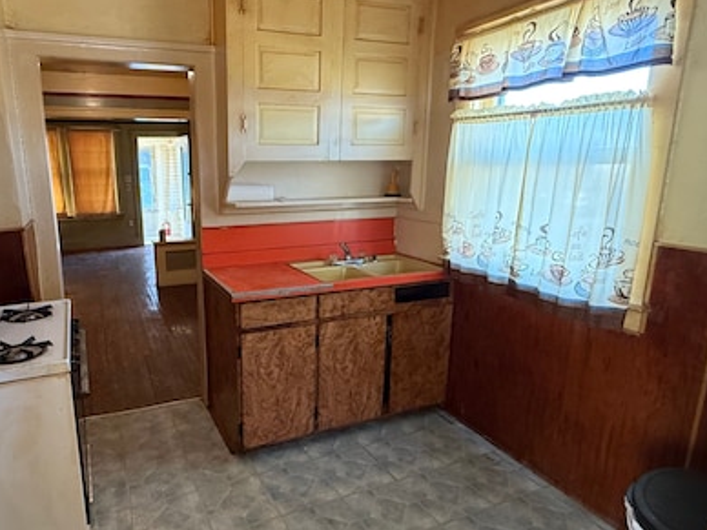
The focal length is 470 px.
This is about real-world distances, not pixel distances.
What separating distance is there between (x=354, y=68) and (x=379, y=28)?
9.7 inches

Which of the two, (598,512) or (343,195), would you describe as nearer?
(598,512)

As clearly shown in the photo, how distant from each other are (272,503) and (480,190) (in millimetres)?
1733

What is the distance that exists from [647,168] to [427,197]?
116 centimetres

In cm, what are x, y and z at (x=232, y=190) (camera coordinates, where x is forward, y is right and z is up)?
(246, -68, 40)

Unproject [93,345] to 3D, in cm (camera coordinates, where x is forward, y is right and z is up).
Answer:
(345, -211, -65)

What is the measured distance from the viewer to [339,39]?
2402 mm

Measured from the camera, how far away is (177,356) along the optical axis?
3.38 metres

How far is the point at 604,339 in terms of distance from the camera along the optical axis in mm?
2053

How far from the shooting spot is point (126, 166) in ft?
23.8

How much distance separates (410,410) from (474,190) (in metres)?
1.28

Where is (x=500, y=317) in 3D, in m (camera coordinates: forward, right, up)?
(2.46, 0.68, -0.26)

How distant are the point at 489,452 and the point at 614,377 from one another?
31.1 inches

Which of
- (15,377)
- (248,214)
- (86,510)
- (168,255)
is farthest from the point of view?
(168,255)

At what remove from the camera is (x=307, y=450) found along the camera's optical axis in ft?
7.90

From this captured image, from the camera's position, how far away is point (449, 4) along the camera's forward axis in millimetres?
2545

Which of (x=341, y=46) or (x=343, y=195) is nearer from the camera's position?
(x=341, y=46)

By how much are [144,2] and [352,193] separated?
1515mm

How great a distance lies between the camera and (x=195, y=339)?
3.68 m

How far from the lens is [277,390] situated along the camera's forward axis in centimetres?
226

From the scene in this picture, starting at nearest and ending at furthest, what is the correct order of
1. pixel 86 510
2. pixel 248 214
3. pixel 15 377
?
1. pixel 15 377
2. pixel 86 510
3. pixel 248 214

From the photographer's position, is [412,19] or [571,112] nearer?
[571,112]

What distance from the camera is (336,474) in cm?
224
